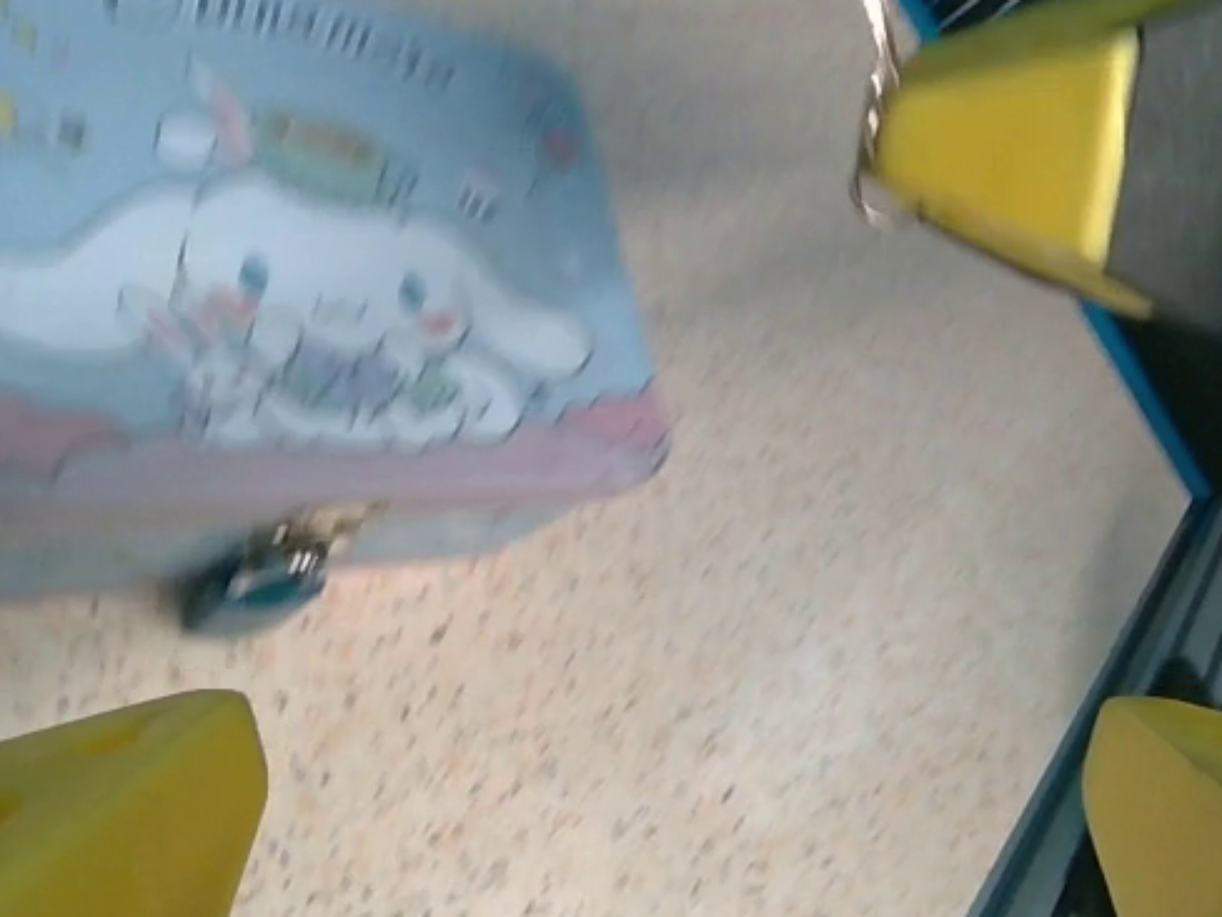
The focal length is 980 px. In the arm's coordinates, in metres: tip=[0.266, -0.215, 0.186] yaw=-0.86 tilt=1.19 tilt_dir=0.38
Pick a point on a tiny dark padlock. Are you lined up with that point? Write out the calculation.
Tiny dark padlock: pixel (259, 577)
Spot straight below the gripper: (161, 900)
Error right in the picture ≈ -0.007 m, ignoring height (the point only appears right of the landing spot because of the viewpoint)
Error up in the picture ≈ 0.060 m
Picture right, in the arm's axes = (cos(yaw), sin(yaw)) = (cos(-0.86), sin(-0.86)) = (0.652, -0.758)
Picture up, in the arm's axes = (-sin(yaw), cos(yaw)) = (0.758, 0.652)
Move = error right * picture right + error up * picture up = -0.007 * (0.652, -0.758) + 0.060 * (0.758, 0.652) = (0.041, 0.044) m
Target = tip + move = (0.266, -0.215) + (0.041, 0.044) = (0.307, -0.171) m
Length of the move = sqrt(0.041^2 + 0.044^2) = 0.060 m
Lined up (within 0.02 m)? 0.060 >= 0.02, so no
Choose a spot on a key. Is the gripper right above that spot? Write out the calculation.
Key: pixel (880, 113)
Spot straight below the gripper: (161, 900)
Error right in the picture ≈ 0.033 m
Error up in the picture ≈ 0.104 m
Picture right, in the arm's axes = (cos(yaw), sin(yaw)) = (cos(-0.86), sin(-0.86)) = (0.652, -0.758)
Picture up, in the arm's axes = (-sin(yaw), cos(yaw)) = (0.758, 0.652)
Move = error right * picture right + error up * picture up = 0.033 * (0.652, -0.758) + 0.104 * (0.758, 0.652) = (0.100, 0.043) m
Target = tip + move = (0.266, -0.215) + (0.100, 0.043) = (0.366, -0.172) m
Length of the move = sqrt(0.100^2 + 0.043^2) = 0.109 m
Lined up (within 0.02 m)? 0.109 >= 0.02, so no
